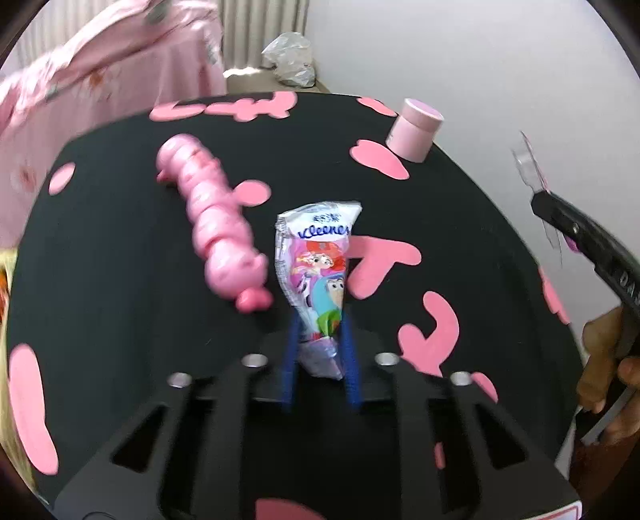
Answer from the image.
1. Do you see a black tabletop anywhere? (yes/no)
yes
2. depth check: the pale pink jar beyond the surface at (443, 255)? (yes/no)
yes
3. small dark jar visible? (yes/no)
no
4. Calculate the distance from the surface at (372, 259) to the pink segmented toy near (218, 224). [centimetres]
I get 10.2 centimetres.
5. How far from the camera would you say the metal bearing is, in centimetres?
I can't tell, because I don't see any metal bearing.
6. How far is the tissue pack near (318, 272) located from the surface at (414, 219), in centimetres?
~12.2 centimetres
